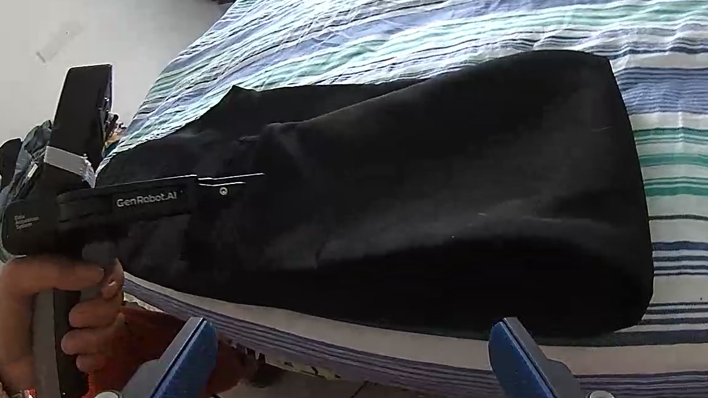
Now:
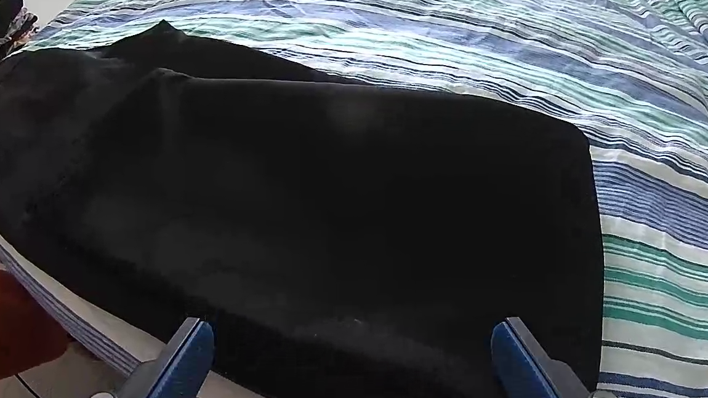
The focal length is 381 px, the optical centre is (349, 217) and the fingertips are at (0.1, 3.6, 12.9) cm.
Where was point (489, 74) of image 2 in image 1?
[505, 33]
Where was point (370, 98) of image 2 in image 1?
[413, 93]
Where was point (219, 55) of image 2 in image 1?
[288, 95]
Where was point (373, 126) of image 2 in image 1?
[420, 115]
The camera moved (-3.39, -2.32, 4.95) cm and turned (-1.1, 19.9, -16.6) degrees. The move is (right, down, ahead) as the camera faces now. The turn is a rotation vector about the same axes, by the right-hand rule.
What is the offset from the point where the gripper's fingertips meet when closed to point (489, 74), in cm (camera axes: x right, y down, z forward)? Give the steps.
Match in image 1: (505, 33)
Lens distortion: too large to triangulate
Depth ≈ 25.8 cm
Right of the camera ≈ 10.5 cm
Down from the camera ≈ -10.7 cm
Offset = (right, down, depth) - fingertips = (10.5, -10.7, 25.8) - (0.1, 3.6, 12.9) = (10.4, -14.3, 12.9) cm
Would closing now pinch that exact spot? no
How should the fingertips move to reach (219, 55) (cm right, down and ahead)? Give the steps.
Match in image 1: (288, 95)
Lens distortion: too large to triangulate
Depth ≈ 24.4 cm
Right of the camera ≈ -9.3 cm
Down from the camera ≈ -11.6 cm
Offset = (right, down, depth) - fingertips = (-9.3, -11.6, 24.4) - (0.1, 3.6, 12.9) = (-9.4, -15.2, 11.5) cm
Would closing now pinch that exact spot? no
